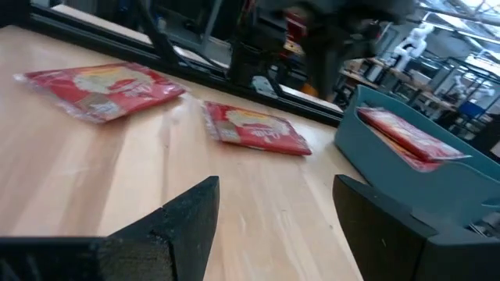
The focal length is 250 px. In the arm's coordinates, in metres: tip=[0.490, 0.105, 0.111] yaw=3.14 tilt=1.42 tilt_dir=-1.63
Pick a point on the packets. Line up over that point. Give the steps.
Packets: pixel (254, 124)
Going straight down, the gripper lands: below the image
Gap right in the image ≈ 0.031 m
Gap up in the image ≈ 0.263 m
Image right, in the arm's axes = (cos(yaw), sin(yaw)) = (cos(3.14), sin(3.14)) = (-1.000, 0.002)
Image up, in the arm's axes = (-sin(yaw), cos(yaw)) = (-0.002, -1.000)
Move = gap right × image right + gap up × image up = 0.031 × (-1.000, 0.002) + 0.263 × (-0.002, -1.000) = (-0.032, -0.263) m
New position = tip + move = (0.490, 0.105) + (-0.032, -0.263) = (0.458, -0.158) m
Distance to move = √((-0.032)² + (-0.263)²) = 0.265 m
Lined up before moving (within 0.02 m)? 0.265 ≥ 0.02, so no
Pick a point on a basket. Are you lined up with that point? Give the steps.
Basket: pixel (413, 176)
Going straight down, the gripper lands: below the image
Gap right in the image ≈ 0.254 m
Gap up in the image ≈ 0.194 m
Image right, in the arm's axes = (cos(yaw), sin(yaw)) = (cos(3.14), sin(3.14)) = (-1.000, 0.002)
Image up, in the arm's axes = (-sin(yaw), cos(yaw)) = (-0.002, -1.000)
Move = gap right × image right + gap up × image up = 0.254 × (-1.000, 0.002) + 0.194 × (-0.002, -1.000) = (-0.254, -0.193) m
New position = tip + move = (0.490, 0.105) + (-0.254, -0.193) = (0.236, -0.088) m
Distance to move = √((-0.254)² + (-0.193)²) = 0.319 m
Lined up (within 0.02 m)? 0.319 ≥ 0.02, so no
